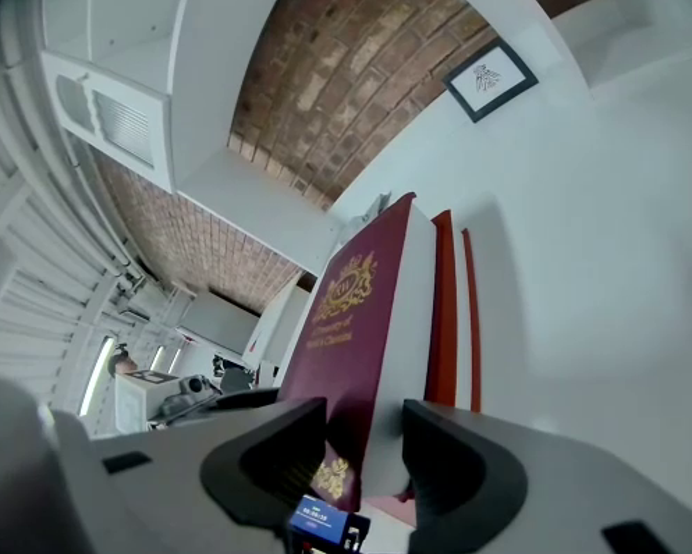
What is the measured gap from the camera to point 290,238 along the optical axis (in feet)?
2.15

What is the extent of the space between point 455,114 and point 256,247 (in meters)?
1.18

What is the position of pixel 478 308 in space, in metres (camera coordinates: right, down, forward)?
(0.107, 0.024, 0.151)

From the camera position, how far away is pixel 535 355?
9.4cm

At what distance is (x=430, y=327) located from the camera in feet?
0.38

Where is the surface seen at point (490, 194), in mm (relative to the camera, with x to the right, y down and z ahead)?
(163, -100, 205)

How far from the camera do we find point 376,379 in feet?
0.30

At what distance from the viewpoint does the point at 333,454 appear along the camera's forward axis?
0.282ft

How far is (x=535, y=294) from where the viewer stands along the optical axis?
0.11m

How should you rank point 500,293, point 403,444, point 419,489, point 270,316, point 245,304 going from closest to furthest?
point 419,489 → point 403,444 → point 500,293 → point 270,316 → point 245,304

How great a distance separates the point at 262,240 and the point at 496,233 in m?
0.58

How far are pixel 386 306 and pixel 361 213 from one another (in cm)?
60.8

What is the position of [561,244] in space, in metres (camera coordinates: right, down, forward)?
(0.156, -0.029, 0.110)

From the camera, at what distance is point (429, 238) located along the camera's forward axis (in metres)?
0.14

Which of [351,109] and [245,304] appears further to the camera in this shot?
[245,304]

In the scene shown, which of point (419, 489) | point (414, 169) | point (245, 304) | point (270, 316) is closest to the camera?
point (419, 489)

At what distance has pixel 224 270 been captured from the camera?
1.73m

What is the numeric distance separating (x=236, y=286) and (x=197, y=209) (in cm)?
99.9

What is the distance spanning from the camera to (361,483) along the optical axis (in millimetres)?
67

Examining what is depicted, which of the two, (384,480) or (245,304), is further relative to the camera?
(245,304)

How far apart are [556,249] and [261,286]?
1861 mm

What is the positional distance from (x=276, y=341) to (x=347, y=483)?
3.577 ft

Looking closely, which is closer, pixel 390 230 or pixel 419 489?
pixel 419 489
